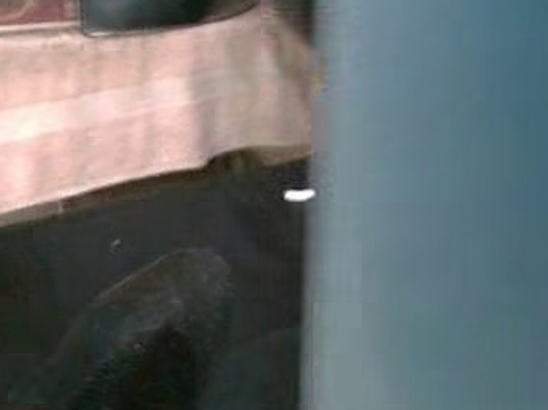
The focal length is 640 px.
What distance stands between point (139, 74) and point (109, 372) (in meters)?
0.744

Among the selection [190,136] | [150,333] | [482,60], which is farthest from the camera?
[190,136]

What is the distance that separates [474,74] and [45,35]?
717 mm

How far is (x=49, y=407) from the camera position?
6.8 centimetres

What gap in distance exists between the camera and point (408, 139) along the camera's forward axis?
5.6 centimetres

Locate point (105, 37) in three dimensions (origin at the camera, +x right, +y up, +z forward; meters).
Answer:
(-0.186, 0.189, 0.737)

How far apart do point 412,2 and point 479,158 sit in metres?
0.015

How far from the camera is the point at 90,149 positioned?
79.5 centimetres

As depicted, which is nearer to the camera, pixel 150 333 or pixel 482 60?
pixel 482 60

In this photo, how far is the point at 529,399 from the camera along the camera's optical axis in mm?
60

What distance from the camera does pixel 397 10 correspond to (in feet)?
0.176

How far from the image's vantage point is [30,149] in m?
0.756

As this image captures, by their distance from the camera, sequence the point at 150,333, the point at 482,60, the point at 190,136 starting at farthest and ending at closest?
1. the point at 190,136
2. the point at 150,333
3. the point at 482,60

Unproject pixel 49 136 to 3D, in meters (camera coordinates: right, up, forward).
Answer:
(-0.250, 0.079, 0.760)

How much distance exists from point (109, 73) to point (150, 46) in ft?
0.186

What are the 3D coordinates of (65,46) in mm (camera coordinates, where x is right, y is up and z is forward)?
(-223, 173, 719)

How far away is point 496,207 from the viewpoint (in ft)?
0.181

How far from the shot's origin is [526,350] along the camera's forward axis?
0.059m

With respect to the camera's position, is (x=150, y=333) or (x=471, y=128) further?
(x=150, y=333)

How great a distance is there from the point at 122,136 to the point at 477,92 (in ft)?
2.580

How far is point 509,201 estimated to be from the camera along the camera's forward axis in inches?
2.15

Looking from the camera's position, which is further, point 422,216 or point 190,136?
point 190,136

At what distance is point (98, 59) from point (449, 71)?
0.739 meters
